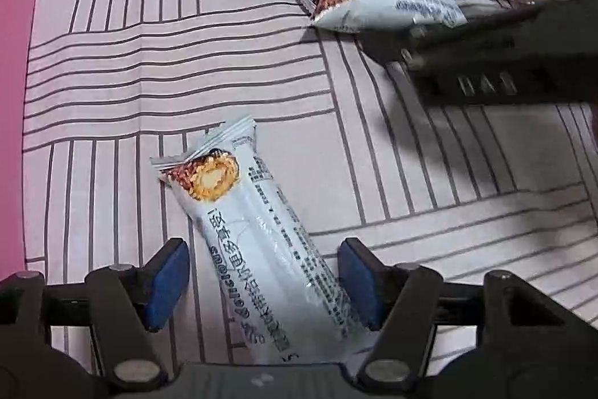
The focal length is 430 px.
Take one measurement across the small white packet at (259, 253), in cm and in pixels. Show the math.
True size ≈ 3.6 cm
Endpoints: (218, 275), (305, 230)
Apparent size = √((305 − 218)² + (275 − 230)²) = 98 px
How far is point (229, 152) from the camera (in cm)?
16.5
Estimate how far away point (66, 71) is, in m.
0.21
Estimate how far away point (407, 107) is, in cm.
19.4
